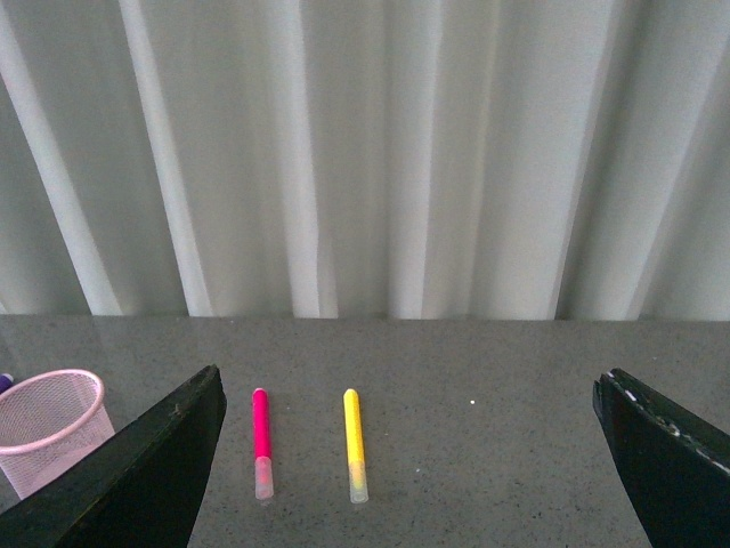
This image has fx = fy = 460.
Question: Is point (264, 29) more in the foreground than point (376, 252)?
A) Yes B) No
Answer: A

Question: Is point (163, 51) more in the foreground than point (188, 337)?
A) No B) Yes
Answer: B

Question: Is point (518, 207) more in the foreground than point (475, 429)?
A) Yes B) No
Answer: B

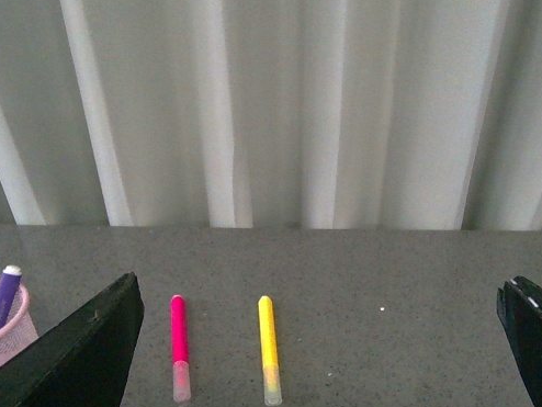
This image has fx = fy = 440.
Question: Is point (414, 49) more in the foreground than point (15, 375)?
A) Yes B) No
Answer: B

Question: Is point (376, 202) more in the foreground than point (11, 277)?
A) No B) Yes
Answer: A

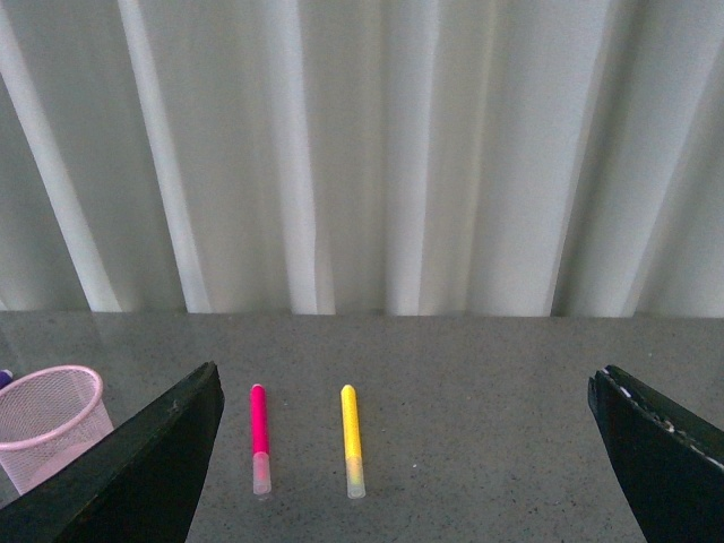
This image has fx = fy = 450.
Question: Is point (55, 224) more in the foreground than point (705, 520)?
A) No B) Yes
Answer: A

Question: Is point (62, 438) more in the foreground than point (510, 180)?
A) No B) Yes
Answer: B

